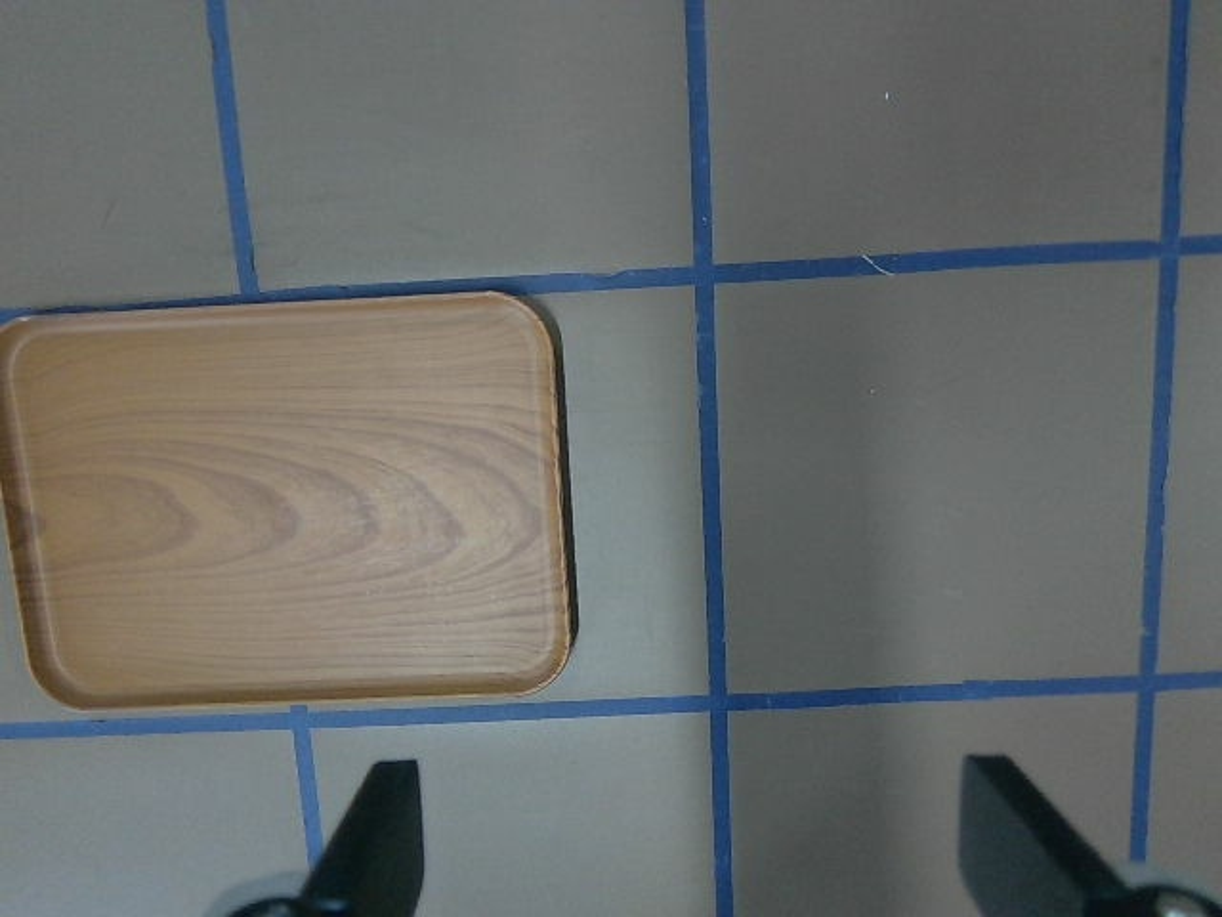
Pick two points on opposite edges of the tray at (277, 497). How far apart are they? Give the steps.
Physical size ~ 22.5 cm
Opposite edges: (275, 307), (294, 702)
Size in pixels = sqrt((294 - 275)**2 + (702 - 307)**2) = 395 px
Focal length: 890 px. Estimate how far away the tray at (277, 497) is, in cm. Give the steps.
Depth = focal length * physical size / size in pixels = 890 * 22.5 / 395 = 50.7 cm
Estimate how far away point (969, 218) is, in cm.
46.1
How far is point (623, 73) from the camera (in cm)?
45.2
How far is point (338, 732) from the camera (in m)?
0.516
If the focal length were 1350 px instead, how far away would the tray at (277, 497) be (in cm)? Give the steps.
Depth = focal length * physical size / size in pixels = 1350 * 22.5 / 395 = 76.9 cm
